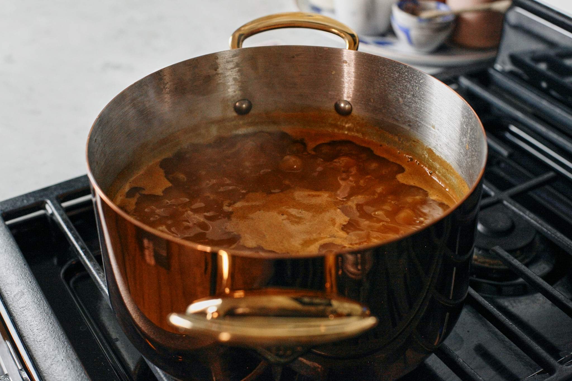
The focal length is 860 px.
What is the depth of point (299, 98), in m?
0.695
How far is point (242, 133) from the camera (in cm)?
70.6
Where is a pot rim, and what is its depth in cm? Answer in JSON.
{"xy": [271, 253], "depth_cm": 45.4}
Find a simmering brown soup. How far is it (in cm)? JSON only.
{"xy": [285, 192], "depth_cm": 62.6}
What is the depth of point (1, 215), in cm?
64.3
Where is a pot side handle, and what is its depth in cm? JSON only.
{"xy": [276, 318], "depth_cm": 43.5}
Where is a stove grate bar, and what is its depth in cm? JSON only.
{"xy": [76, 242], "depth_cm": 61.3}
